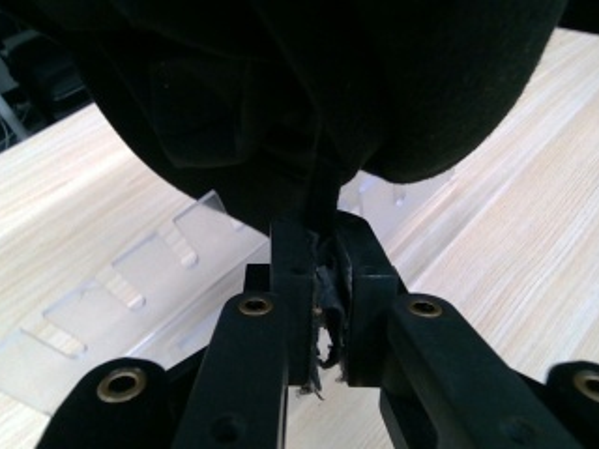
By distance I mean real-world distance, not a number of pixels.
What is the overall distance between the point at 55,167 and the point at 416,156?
40.2 centimetres

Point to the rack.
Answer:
(118, 281)

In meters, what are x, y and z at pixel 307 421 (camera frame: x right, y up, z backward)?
(0.004, -0.102, -0.209)

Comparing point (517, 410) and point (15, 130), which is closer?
point (517, 410)

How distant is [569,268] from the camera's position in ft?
0.814

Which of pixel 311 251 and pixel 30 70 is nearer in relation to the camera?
pixel 311 251

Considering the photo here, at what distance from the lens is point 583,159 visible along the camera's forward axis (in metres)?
0.305

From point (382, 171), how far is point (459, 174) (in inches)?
9.53

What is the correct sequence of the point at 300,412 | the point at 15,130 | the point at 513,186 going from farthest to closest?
the point at 15,130 → the point at 513,186 → the point at 300,412

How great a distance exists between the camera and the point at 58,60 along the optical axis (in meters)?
1.026

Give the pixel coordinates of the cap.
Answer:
(307, 85)

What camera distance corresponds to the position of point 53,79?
3.271ft

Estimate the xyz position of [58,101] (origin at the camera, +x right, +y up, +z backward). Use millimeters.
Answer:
(-597, 305, -980)

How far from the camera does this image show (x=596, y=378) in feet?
0.196

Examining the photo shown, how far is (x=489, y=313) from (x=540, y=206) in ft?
0.312

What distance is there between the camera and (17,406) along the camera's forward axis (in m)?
0.232

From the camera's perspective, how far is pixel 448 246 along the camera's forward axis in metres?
0.270

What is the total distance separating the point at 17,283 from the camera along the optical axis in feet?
0.967

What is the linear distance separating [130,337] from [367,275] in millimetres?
196
